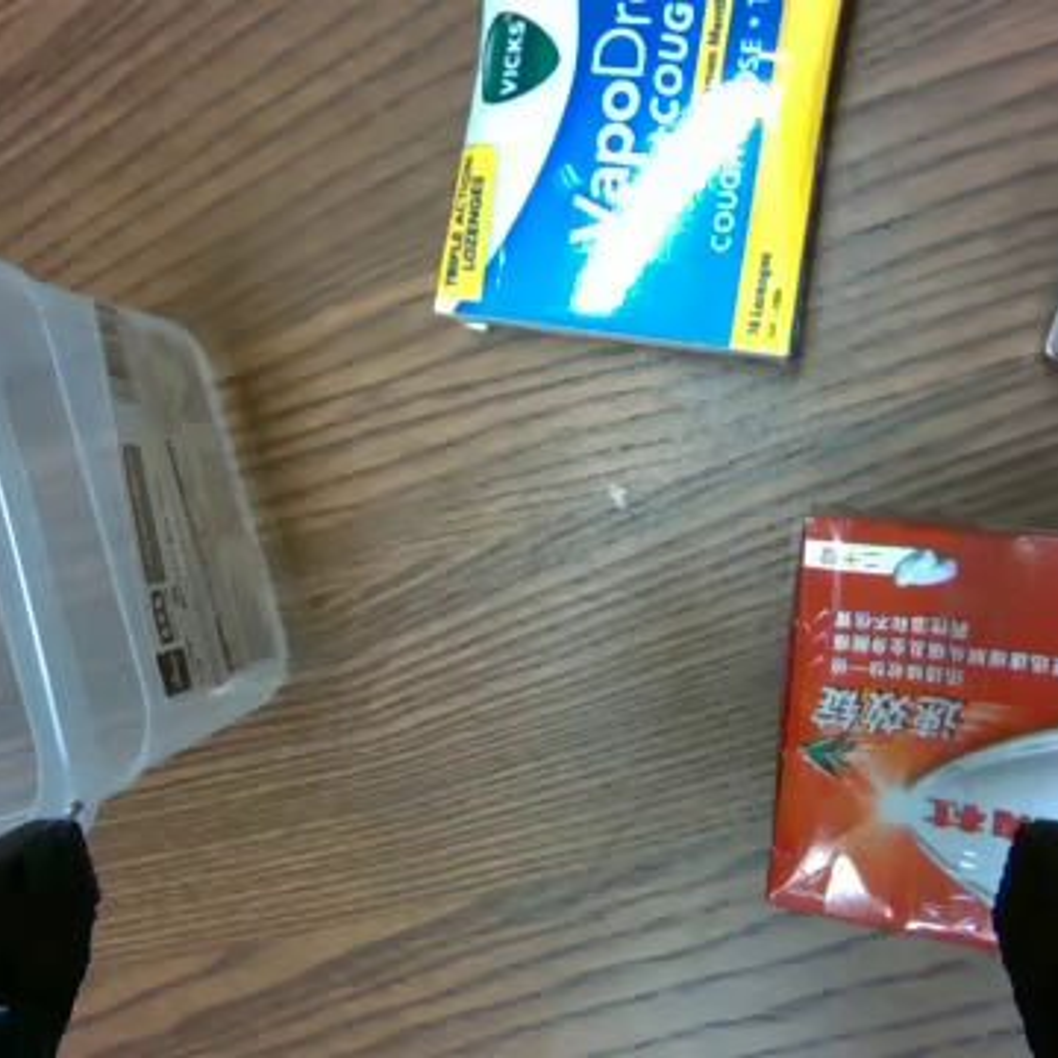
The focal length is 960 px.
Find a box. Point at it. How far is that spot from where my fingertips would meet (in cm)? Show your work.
Where the fingertips would meet: pixel (530, 875), depth ≈ 9.5 cm
Box: pixel (983, 636), depth ≈ 19.3 cm
Forward = object depth - fingertip depth = 19.3 - 9.5 = 9.8 cm
Right of the fingertips ≈ 9.2 cm
Down from the fingertips ≈ -1.2 cm
Distance = √(forward² + right² + down²) = √(9.8² + 9.2² + (-1.2)²) = 13.5 cm
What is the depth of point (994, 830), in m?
0.196
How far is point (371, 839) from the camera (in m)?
0.266
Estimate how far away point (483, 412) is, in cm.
25.0
